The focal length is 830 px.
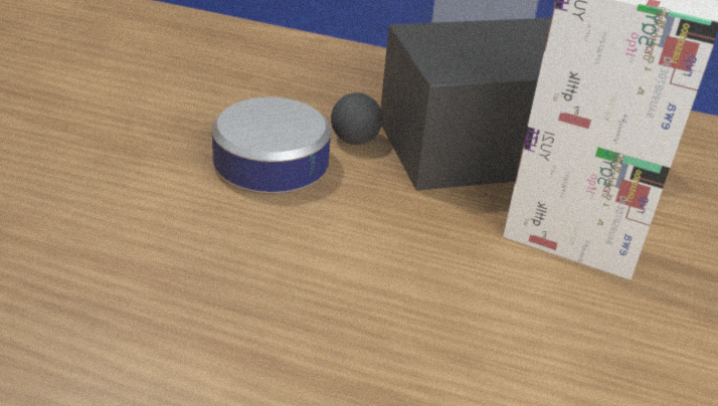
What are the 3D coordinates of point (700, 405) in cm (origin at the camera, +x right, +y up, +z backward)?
(18.5, -11.0, -45.4)

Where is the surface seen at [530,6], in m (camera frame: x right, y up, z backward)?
(0.501, 0.575, -2.452)

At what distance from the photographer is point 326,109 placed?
689 mm

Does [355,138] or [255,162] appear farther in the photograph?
[355,138]

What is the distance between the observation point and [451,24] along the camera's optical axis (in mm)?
635

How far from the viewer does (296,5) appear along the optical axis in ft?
8.97

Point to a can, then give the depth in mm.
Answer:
(271, 145), 572 mm

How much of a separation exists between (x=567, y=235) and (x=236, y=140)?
9.08 inches

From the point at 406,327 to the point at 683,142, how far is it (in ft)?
1.09

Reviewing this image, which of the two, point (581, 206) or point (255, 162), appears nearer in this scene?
point (581, 206)

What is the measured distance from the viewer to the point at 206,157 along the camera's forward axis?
61.8cm

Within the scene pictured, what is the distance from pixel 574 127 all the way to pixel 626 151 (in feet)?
0.11

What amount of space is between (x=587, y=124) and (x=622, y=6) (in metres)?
0.07

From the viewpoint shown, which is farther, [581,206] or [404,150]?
[404,150]

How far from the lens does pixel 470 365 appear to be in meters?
0.47

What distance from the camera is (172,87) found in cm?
69.9

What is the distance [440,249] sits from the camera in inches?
21.59

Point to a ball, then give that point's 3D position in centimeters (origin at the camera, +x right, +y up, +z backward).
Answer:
(356,119), at (-0.2, 6.2, -62.0)

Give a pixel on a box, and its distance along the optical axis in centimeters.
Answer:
(608, 116), 48.6 centimeters

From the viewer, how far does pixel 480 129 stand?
0.58 m
